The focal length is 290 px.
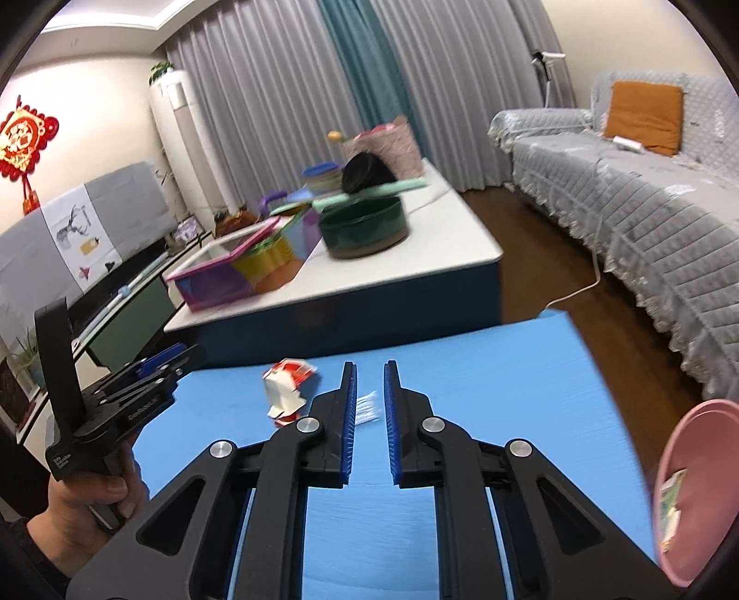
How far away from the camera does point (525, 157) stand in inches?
44.48

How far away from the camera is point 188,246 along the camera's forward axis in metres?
1.466

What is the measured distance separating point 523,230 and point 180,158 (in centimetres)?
221.2

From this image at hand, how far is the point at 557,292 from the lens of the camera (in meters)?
0.806

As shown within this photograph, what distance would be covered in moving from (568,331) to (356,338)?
0.291m

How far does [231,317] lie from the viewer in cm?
40.5

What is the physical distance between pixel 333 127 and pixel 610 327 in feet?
6.711

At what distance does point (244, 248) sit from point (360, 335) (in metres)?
0.206

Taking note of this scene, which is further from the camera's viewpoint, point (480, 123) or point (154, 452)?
point (480, 123)

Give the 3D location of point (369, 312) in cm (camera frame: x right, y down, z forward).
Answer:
(0.0, 1.3, 36.7)

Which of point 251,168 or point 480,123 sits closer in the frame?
point 480,123

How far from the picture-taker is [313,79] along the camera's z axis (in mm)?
1567

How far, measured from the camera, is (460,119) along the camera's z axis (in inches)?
64.78

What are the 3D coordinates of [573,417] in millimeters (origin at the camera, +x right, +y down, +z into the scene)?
(203, 115, 211)

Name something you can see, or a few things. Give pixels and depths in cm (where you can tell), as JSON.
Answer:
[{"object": "clear plastic wrapper", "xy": [367, 409]}, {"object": "crumpled red-and-white carton", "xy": [287, 393], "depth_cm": 31.6}, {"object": "blue mat", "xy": [485, 369], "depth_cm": 30.3}, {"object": "pink bin", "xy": [693, 499]}]

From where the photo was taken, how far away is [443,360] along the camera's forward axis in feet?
1.105

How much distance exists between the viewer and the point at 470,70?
1416 millimetres

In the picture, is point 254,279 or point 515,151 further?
point 515,151
